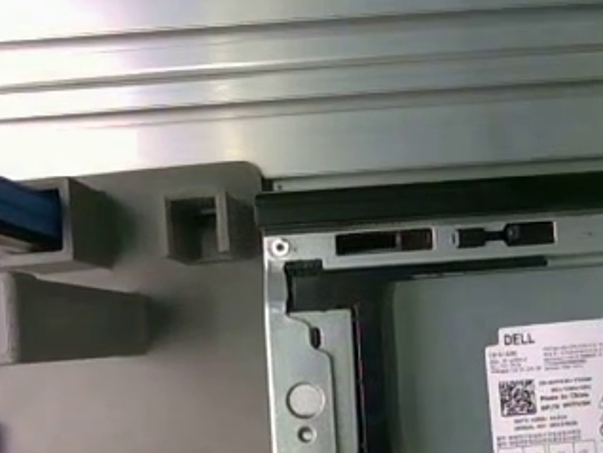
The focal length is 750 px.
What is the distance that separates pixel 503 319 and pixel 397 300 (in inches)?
1.22

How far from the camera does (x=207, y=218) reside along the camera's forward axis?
0.369m

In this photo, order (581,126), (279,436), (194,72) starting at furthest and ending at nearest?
(194,72) → (581,126) → (279,436)

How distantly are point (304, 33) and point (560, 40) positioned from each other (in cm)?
13.1

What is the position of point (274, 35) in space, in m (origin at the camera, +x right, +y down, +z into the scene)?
(-0.013, -0.097, 0.397)

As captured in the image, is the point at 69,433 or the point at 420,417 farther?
the point at 69,433

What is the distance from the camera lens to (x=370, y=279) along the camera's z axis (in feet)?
0.677

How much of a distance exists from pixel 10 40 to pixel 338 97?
171mm

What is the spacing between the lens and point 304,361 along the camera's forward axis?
0.658 feet

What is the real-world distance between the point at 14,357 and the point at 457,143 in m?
0.230

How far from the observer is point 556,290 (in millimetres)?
207

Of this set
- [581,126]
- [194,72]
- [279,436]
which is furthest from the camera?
[194,72]

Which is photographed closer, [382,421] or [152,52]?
[382,421]

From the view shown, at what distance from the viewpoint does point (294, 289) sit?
0.679ft

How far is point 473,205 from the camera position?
20.4cm

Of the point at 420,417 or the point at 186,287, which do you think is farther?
the point at 186,287

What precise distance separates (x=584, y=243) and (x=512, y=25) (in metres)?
0.212

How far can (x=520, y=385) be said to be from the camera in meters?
0.206

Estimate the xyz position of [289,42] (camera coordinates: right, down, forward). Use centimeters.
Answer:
(-0.5, -9.3, 39.5)

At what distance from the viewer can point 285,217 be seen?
20.9 cm

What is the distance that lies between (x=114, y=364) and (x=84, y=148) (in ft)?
0.363

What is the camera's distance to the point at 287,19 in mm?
397

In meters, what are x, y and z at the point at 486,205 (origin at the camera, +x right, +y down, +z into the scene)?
(0.051, -0.006, 0.204)
